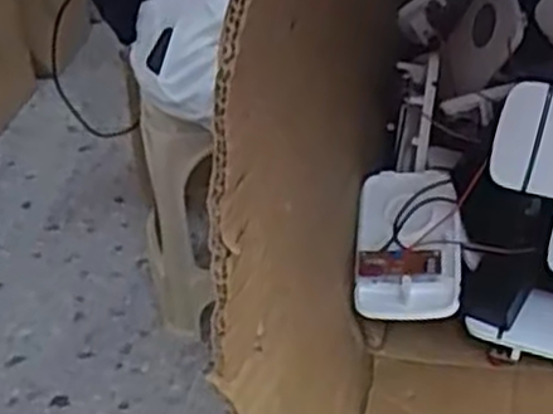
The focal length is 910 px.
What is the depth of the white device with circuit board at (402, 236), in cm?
51.0
